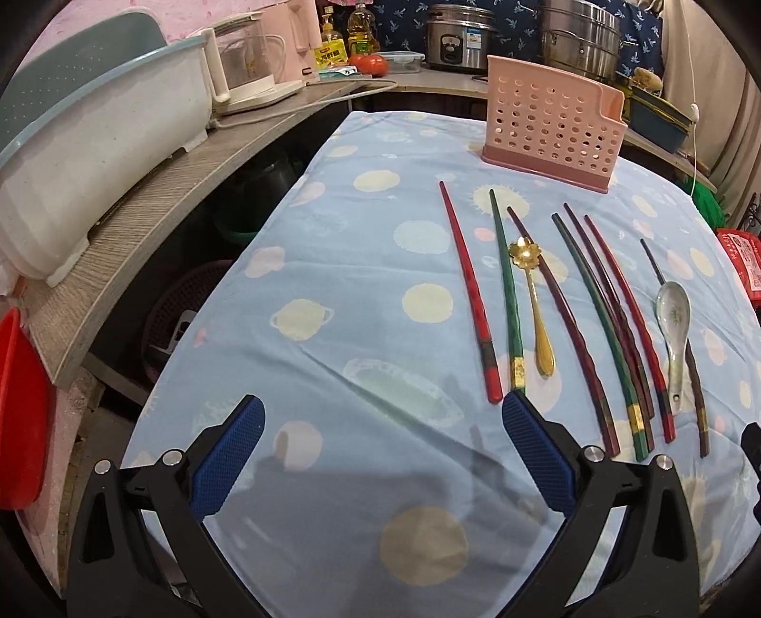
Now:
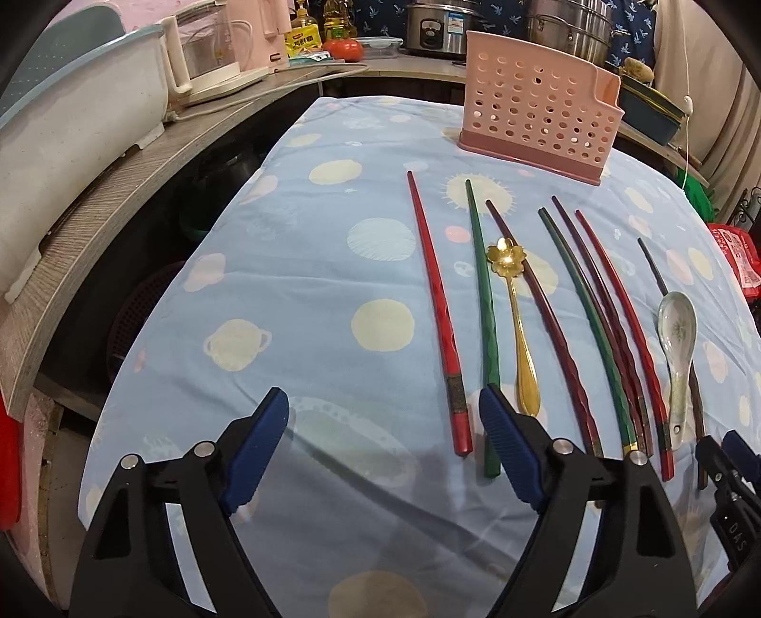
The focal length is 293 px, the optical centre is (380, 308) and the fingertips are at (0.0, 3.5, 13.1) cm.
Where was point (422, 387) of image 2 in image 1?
[461, 350]
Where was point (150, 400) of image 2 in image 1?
[213, 369]
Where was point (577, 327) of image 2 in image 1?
[584, 309]
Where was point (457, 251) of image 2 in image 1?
[484, 248]
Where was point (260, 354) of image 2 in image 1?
[324, 326]
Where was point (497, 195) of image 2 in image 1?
[517, 203]
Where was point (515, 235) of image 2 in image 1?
[532, 235]
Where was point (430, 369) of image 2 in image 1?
[466, 336]
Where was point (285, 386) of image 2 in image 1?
[348, 351]
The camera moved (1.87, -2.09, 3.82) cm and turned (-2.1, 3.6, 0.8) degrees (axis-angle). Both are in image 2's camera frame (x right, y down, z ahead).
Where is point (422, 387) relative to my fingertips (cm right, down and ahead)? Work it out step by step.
In image 1: (461, 350)
Lens distortion: small
With the camera's turn undone = (461, 350) rotated by (2.1, -3.6, -0.8) degrees = (442, 338)
Shift in y = 338 − 387 = -49 px
Pixels from centre = 338 − 308 = 30 px
Depth = (focal length × move down − pixels from centre × move ahead) ÷ shift = (293 × (-2.09) − 30 × 3.82) ÷ (-49) = (-612.37 − 114.6) ÷ (-49) = -726.97 ÷ (-49) = 14.8 cm
Right of the camera = (x − centre x) × depth ÷ focal length = (422 − 380) × 14.8 ÷ 293 = 2.1 cm
Down from the camera = (y − centre y) × depth ÷ focal length = (387 − 308) × 14.8 ÷ 293 = 4.0 cm
Offset = (right, down, depth) − fingertips = (2.1, 4.0, 14.8) − (0.0, 3.5, 13.1) = (2.1, 0.5, 1.7) cm
Between the fingers? maybe
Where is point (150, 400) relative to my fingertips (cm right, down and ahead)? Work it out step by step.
In image 1: (213, 369)
Lens distortion: too large to triangulate
Depth ≈ 14.0 cm
Right of the camera ≈ -15.0 cm
Down from the camera ≈ 6.0 cm
Offset = (right, down, depth) − fingertips = (-15.0, 6.0, 14.0) − (0.0, 3.5, 13.1) = (-15.0, 2.5, 0.9) cm
Between the fingers? no
